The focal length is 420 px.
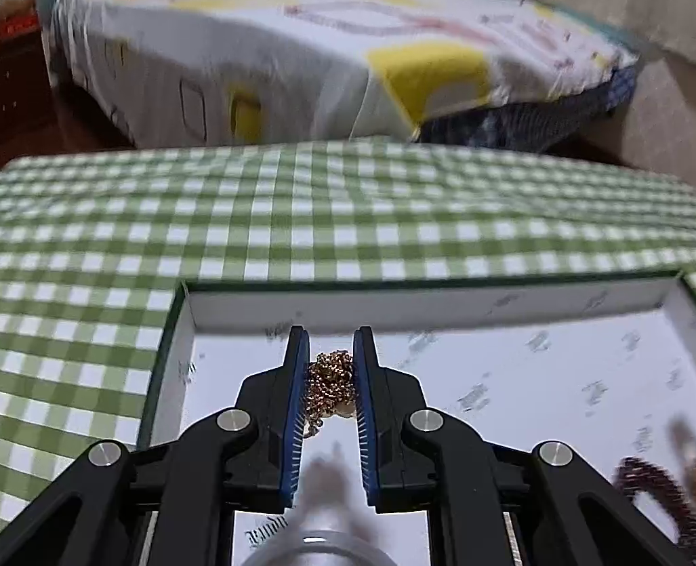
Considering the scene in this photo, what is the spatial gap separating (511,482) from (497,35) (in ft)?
2.823

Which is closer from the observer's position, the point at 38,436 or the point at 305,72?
the point at 38,436

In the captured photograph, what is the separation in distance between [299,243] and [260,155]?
13.5 centimetres

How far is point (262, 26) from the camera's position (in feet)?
1.557

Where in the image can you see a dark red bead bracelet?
(663, 498)

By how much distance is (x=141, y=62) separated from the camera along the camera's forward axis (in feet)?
2.530

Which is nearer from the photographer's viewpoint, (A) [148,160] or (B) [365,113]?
(A) [148,160]

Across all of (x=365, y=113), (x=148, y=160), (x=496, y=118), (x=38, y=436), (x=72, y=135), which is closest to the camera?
(x=38, y=436)

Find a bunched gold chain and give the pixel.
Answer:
[330,385]

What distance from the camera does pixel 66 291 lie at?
0.230 m

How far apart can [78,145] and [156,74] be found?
3.068 feet

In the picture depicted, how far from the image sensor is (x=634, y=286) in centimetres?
23.8

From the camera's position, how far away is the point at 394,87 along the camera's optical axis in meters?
0.408

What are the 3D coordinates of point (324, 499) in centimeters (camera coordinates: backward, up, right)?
(-16.5, -9.5, -0.9)

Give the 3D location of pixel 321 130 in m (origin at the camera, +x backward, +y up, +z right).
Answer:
(-0.464, 0.177, -0.030)

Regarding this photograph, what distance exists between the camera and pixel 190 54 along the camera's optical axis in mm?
608

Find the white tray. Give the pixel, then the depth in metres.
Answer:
(535, 301), 0.233 metres

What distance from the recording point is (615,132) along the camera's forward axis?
139.0cm

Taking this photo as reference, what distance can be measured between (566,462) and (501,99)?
2.024 feet

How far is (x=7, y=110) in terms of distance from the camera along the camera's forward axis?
1289 mm
